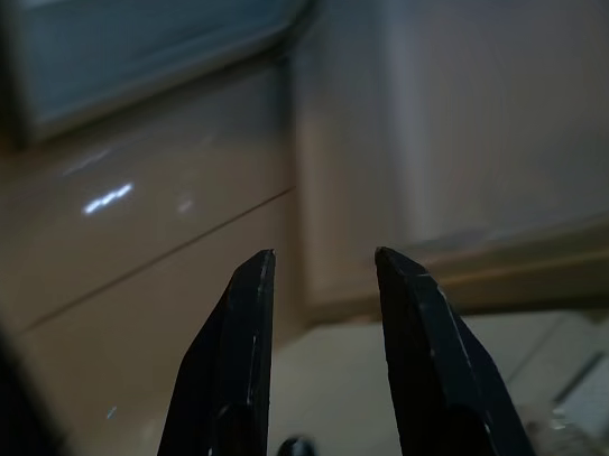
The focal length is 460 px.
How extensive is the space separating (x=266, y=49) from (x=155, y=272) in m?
0.457

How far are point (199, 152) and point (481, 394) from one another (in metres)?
0.749

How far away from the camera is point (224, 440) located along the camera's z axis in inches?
2.63

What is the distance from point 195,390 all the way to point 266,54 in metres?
0.856

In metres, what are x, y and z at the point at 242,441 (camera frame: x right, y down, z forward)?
(-0.009, 0.033, 0.069)

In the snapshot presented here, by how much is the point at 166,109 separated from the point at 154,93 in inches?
1.29

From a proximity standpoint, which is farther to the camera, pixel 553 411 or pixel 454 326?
pixel 553 411

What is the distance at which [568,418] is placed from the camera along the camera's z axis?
93.1 centimetres

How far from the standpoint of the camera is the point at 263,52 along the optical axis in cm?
83.7

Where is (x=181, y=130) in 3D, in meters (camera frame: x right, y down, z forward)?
(-0.211, -0.166, 0.766)

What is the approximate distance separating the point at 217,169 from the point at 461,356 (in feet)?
2.408

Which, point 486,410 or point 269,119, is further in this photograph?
point 269,119

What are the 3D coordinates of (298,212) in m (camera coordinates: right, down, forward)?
(-0.010, -0.028, 0.811)

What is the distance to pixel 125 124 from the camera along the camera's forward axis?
748 mm

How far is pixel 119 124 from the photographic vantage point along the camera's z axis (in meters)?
0.746

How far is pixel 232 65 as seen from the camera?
815mm

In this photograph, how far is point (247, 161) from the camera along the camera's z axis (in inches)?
31.23

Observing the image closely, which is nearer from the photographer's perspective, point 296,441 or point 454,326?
point 454,326

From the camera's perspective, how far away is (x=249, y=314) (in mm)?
81

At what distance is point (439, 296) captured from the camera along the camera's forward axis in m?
0.083

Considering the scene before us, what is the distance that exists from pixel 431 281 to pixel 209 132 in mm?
740
